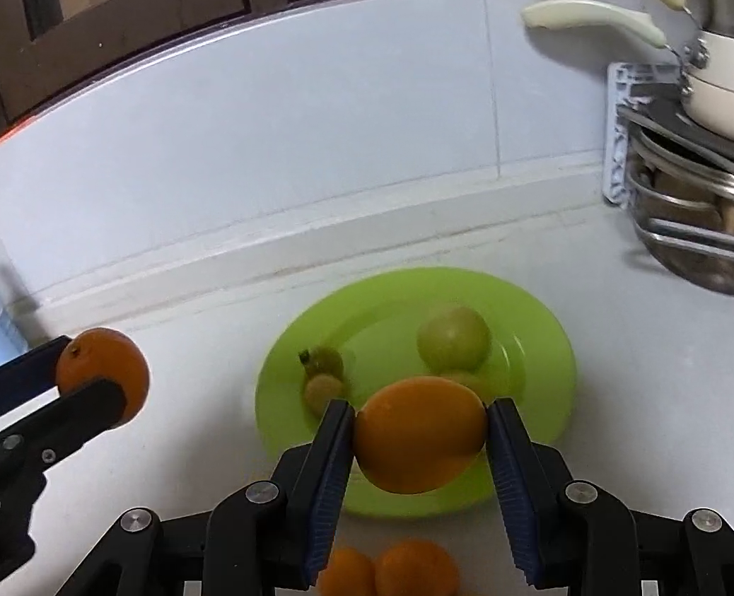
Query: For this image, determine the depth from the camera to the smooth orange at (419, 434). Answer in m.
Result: 0.104
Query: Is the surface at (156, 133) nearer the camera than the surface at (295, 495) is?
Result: Nope.
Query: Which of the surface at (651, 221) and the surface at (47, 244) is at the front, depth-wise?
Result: surface at (651, 221)
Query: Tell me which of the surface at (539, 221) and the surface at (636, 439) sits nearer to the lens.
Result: surface at (636, 439)
